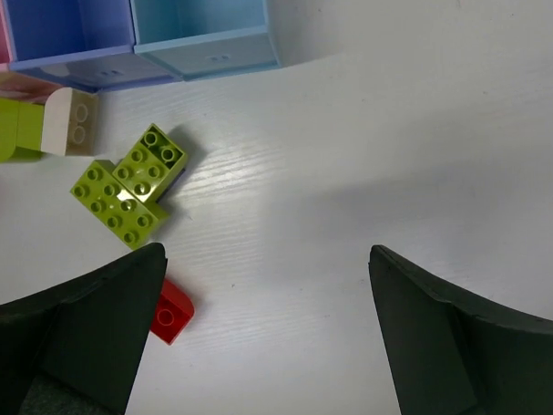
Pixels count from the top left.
The point at 15,105 sits 24.9 cm from the camera.
A string stretched from the point at 344,254 to the whitish brick at 72,123 would measure 21.7 cm.
Of the whitish brick at 72,123 and the point at 36,343, the one with the larger depth is the whitish brick at 72,123.
In this photo, of the darker blue bin at 66,28 and the point at 465,339, the more distant one is the darker blue bin at 66,28.
